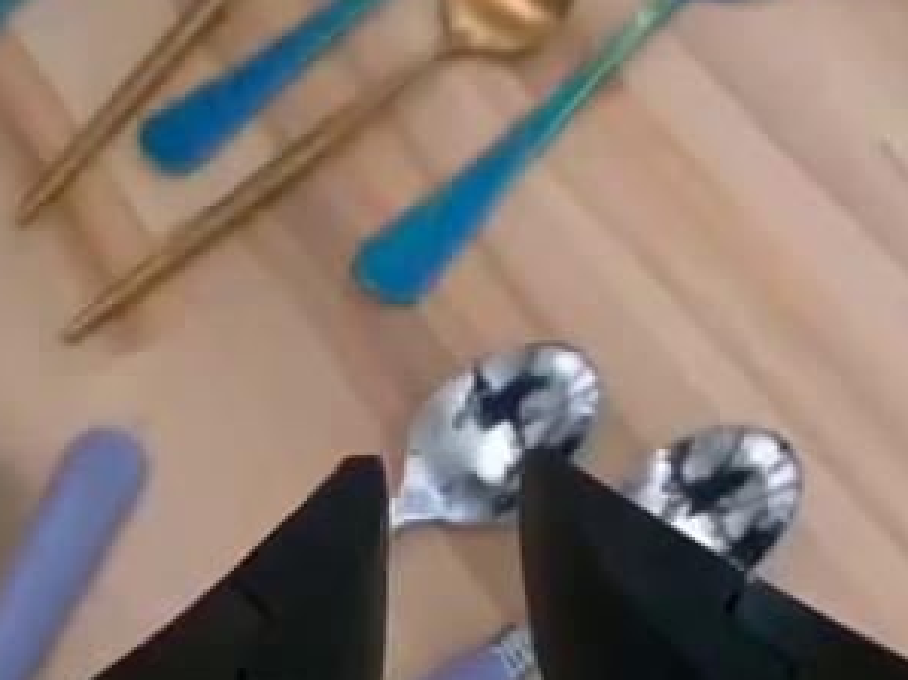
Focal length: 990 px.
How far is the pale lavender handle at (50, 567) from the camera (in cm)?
22.1
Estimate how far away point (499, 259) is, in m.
0.261
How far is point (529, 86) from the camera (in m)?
0.284
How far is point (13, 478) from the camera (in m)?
0.232
